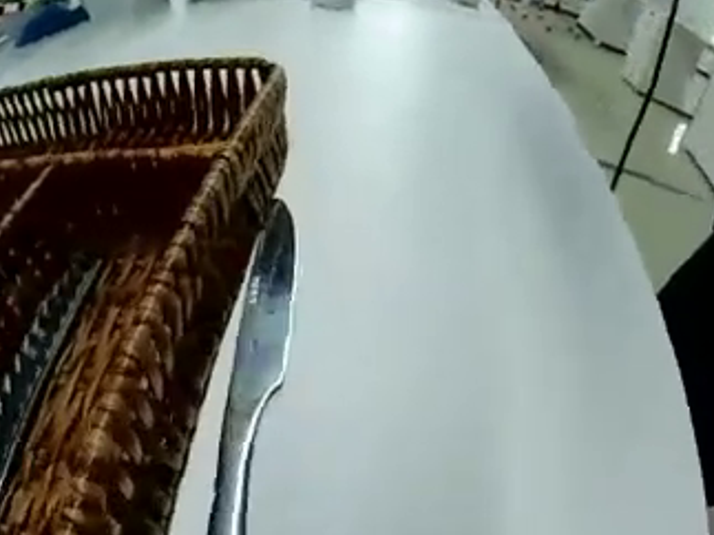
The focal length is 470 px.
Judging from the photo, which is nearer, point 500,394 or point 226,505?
point 226,505

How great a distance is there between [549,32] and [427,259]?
4.167 metres

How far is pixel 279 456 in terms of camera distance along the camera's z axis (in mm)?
132

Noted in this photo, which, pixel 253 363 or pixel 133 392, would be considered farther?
pixel 253 363

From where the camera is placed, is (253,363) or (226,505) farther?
(253,363)

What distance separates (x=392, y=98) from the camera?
0.321 meters

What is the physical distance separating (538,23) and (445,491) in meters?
4.488

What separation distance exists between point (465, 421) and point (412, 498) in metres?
0.034

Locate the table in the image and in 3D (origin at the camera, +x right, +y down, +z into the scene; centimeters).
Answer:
(487, 350), at (5.0, 2.9, 16.9)

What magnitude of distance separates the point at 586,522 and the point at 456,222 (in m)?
0.145

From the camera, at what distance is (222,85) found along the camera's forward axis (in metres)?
0.240

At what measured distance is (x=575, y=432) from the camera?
0.148 m

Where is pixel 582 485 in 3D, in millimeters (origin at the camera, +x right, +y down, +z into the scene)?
(80, 69, 133)

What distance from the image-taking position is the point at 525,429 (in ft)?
0.481

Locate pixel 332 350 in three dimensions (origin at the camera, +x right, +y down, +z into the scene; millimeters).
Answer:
(-8, 29, 163)

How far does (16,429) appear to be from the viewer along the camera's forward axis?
12.3 centimetres

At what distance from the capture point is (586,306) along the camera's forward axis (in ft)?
0.634

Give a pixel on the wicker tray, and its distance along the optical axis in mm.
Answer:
(222, 195), 151 mm

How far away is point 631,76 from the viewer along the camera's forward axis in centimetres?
268.2
